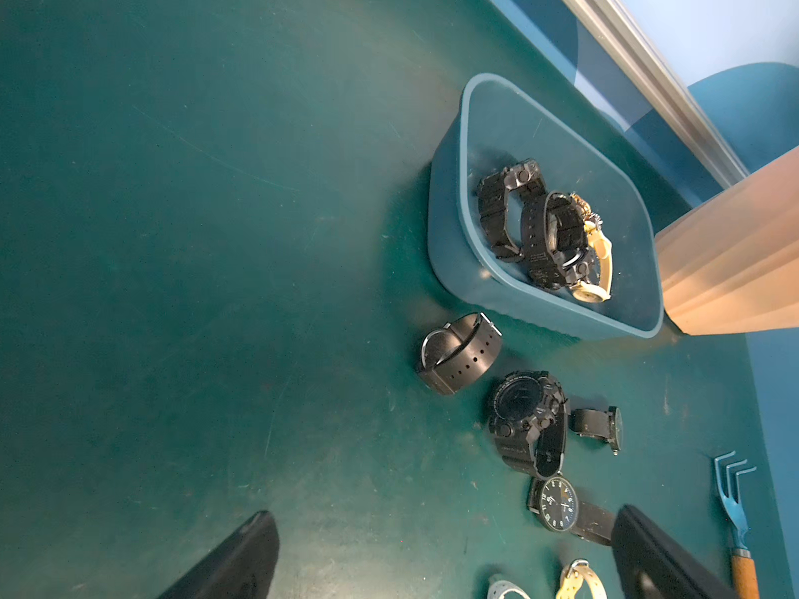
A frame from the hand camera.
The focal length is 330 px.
1. Verify: TCP axis passes within 4 cm of the chunky black watch at 529,402. Write 1 for yes and 0 for no.
0
